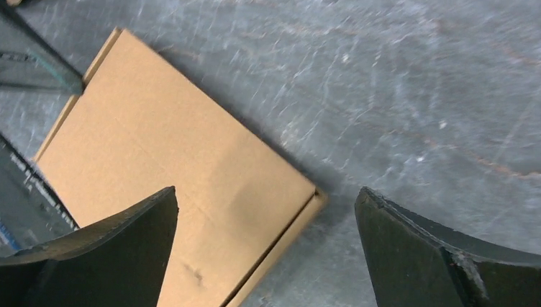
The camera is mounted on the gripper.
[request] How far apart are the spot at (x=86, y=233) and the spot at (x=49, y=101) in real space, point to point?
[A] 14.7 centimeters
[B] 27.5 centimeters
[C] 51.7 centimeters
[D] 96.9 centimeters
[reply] [B]
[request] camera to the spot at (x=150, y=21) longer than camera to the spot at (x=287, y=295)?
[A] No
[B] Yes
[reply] [B]
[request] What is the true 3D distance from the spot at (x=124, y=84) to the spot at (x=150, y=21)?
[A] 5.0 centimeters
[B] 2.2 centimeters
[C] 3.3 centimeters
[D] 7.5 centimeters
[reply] [D]
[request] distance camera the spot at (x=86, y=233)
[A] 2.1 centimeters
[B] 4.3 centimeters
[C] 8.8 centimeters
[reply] [C]
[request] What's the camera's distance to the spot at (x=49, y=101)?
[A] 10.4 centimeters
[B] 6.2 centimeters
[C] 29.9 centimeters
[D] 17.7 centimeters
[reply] [C]
